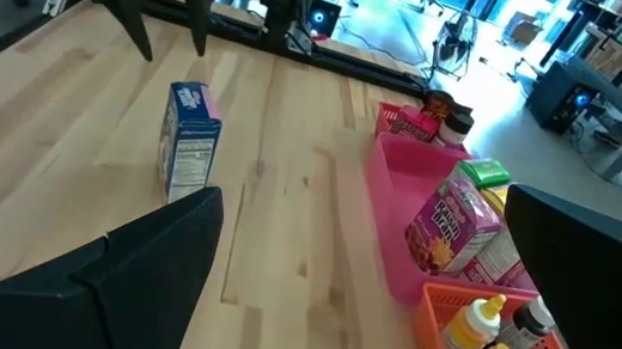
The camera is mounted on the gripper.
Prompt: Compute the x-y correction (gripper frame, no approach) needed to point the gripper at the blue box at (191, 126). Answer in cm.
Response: left: 15.4, then down: 6.6

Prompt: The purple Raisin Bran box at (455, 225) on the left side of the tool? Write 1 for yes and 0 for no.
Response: 0

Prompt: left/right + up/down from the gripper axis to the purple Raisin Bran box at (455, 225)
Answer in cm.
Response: right: 12.1, then down: 18.7

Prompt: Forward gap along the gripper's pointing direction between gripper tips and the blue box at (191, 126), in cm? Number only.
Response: 26.6

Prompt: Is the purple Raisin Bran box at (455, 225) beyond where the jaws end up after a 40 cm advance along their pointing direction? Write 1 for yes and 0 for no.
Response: 0

